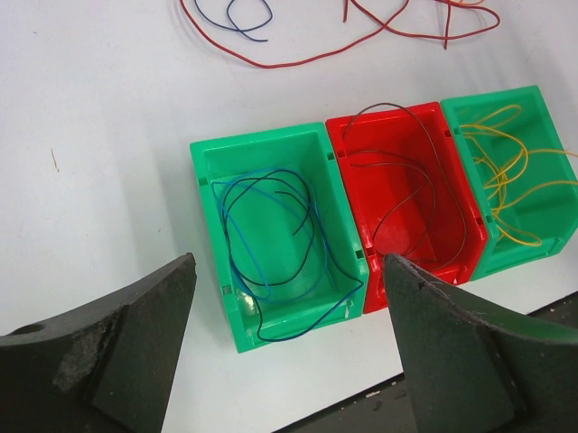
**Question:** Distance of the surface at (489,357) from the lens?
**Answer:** 2.8 in

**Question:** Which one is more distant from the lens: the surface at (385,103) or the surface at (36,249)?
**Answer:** the surface at (385,103)

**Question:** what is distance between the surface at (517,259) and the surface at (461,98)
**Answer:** 7.0 in

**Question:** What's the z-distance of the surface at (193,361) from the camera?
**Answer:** 13.1 in

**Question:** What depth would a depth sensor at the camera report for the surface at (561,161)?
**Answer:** 14.0 in

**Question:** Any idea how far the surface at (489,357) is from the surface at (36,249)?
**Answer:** 14.9 in

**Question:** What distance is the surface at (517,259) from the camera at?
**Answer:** 14.6 in

